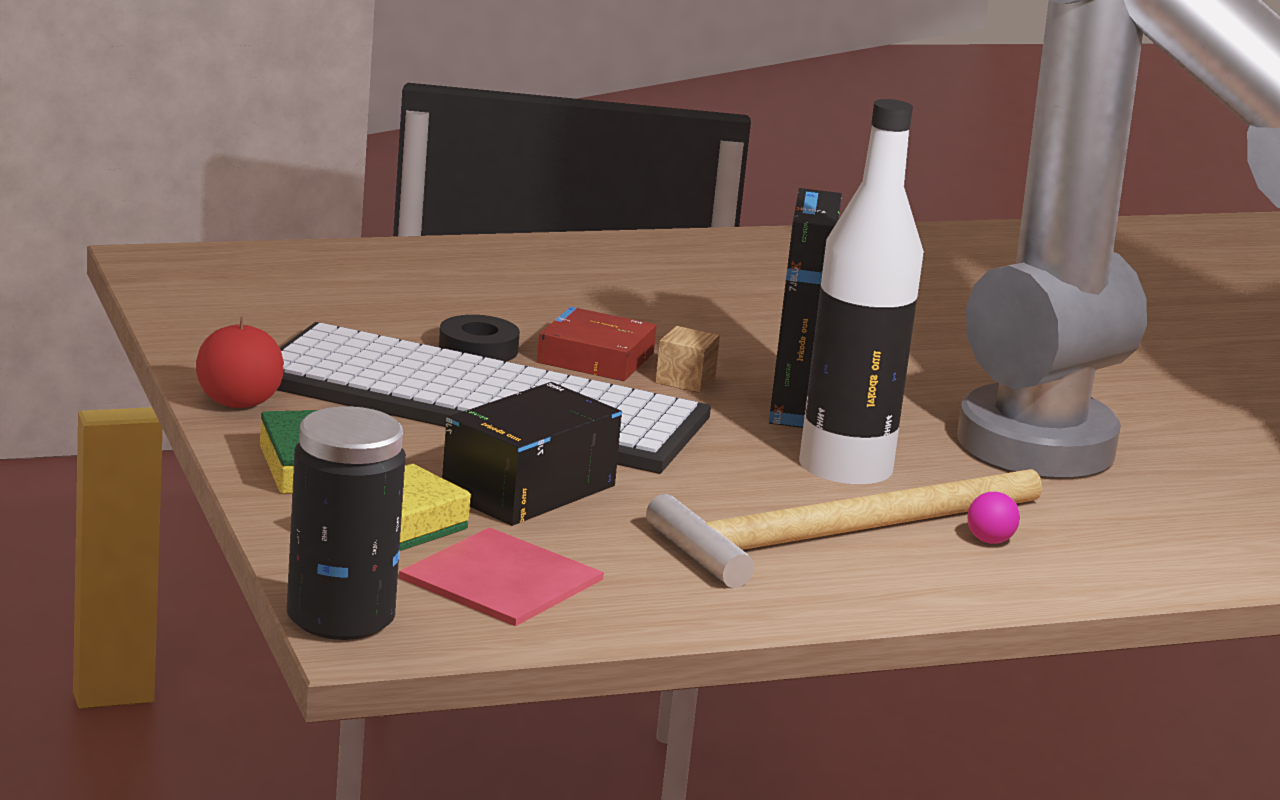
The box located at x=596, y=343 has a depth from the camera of 236 cm.
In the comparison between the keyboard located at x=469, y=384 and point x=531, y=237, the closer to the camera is the keyboard located at x=469, y=384.
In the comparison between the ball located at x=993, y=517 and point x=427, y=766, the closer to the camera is the ball located at x=993, y=517.
